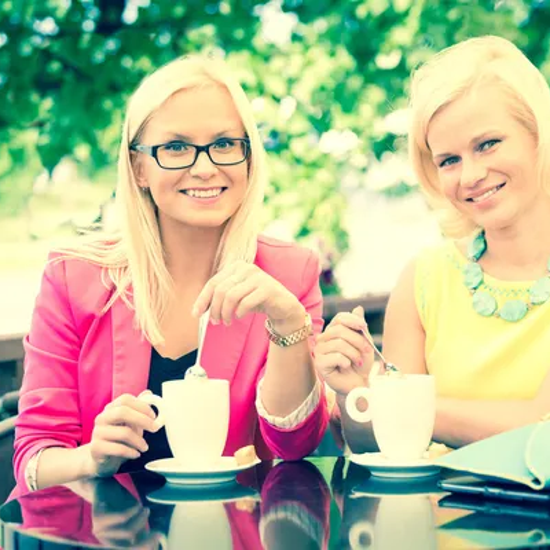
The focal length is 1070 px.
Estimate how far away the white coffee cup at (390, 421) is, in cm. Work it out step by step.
Endpoints: (345, 409), (435, 409)
Physical span ≈ 11.9 cm
Span in pixels = 435 - 345 = 90 px
Depth = focal length · physical span / span in pixels = 1070 · 11.9 / 90 = 141.5 cm
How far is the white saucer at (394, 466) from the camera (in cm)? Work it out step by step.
Endpoints: (350, 461), (440, 468)
Physical span ≈ 11.9 cm
Span in pixels = √((440 - 350)² + (468 - 461)²) = 90 px
Depth = focal length · physical span / span in pixels = 1070 · 11.9 / 90 = 141.5 cm
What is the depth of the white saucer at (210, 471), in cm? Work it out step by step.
Endpoints: (144, 466), (260, 463)
Physical span ≈ 15.1 cm
Span in pixels = √((260 - 144)² + (466 - 463)²) = 116 px
Depth = focal length · physical span / span in pixels = 1070 · 15.1 / 116 = 139.3 cm
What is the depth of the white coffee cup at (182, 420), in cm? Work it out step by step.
Endpoints: (187, 377), (187, 463)
Physical span ≈ 11.2 cm
Span in pixels = 463 - 377 = 86 px
Depth = focal length · physical span / span in pixels = 1070 · 11.2 / 86 = 139.3 cm
